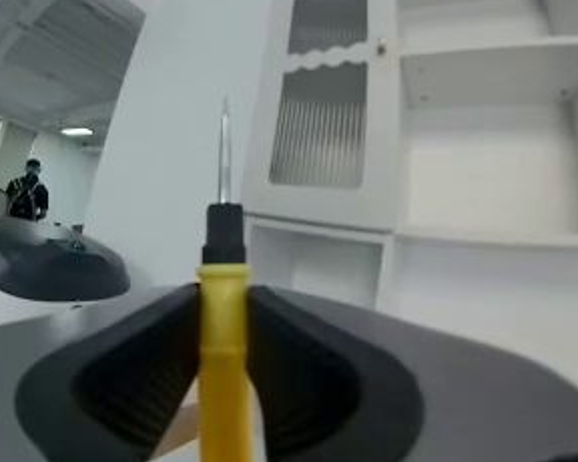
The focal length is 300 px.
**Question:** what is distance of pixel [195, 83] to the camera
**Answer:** Roughly 42.0 inches

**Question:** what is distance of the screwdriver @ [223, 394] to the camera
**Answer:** Roughly 4.7 inches

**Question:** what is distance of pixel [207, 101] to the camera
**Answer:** Roughly 40.5 inches

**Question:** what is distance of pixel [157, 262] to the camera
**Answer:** Roughly 42.1 inches

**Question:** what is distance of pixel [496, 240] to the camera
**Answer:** Roughly 16.9 inches

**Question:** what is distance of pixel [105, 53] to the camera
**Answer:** Roughly 82.2 inches

